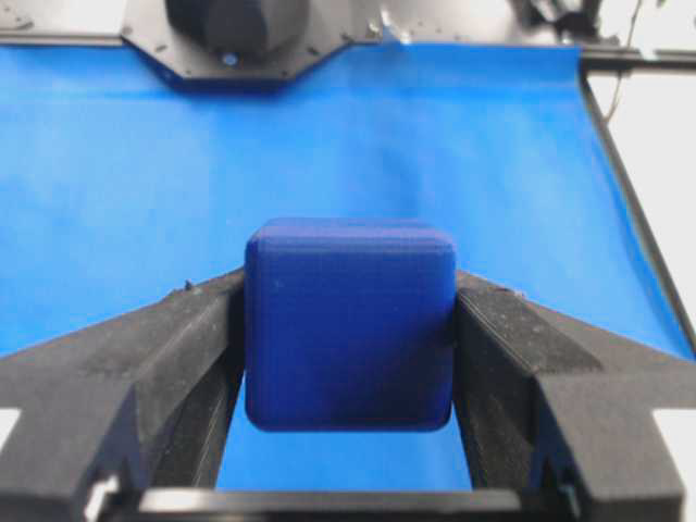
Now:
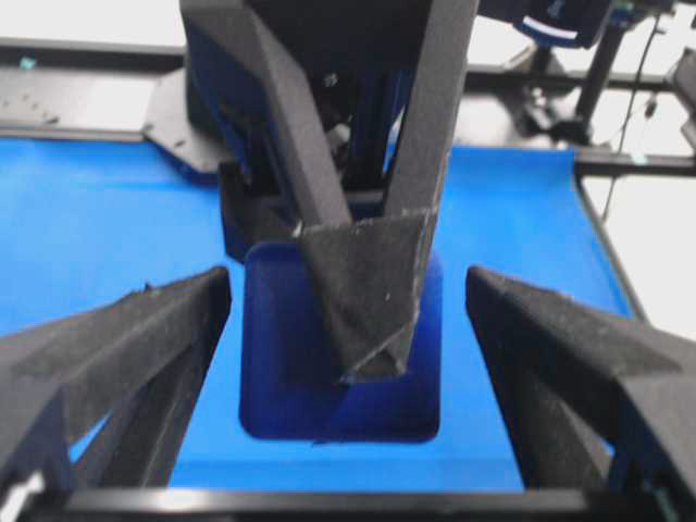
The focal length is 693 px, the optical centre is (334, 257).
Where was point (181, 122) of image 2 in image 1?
[161, 23]
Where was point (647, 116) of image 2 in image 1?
[659, 4]
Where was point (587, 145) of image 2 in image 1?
[594, 38]
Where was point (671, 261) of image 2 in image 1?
[676, 165]
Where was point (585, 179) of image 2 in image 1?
[590, 76]
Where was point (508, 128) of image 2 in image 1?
[510, 21]
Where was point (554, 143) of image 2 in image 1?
[559, 36]
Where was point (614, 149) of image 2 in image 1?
[623, 44]
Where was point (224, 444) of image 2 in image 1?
hidden
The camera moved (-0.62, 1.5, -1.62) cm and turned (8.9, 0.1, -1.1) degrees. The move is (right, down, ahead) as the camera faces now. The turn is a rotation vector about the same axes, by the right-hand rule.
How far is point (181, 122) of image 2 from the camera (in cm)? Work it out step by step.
Same point in image 1: (161, 23)
Lens distortion: small
Corrected for the turn = (161, 23) rotated by (-8.9, -0.1, 1.1) degrees = (170, 135)
Shift in y = 135 − 122 = 13 px
Pixels from centre = 135 − 257 = -122 px
Depth = (focal length × move down − pixels from centre × move ahead) / shift = (693 × 1.5 − (-122) × (-1.62)) / 13 = (1039.5 − 197.64) / 13 = 841.86 / 13 = 64.8 cm
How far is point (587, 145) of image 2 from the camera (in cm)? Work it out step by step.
Same point in image 1: (594, 38)
Lens distortion: small
Corrected for the turn = (594, 38) rotated by (-8.9, -0.1, 1.1) degrees = (587, 157)
Shift in y = 157 − 145 = 12 px
Pixels from centre = 157 − 257 = -100 px
Depth = (focal length × move down − pixels from centre × move ahead) / shift = (693 × 1.5 − (-100) × (-1.62)) / 12 = (1039.5 − 162) / 12 = 877.5 / 12 = 73.1 cm
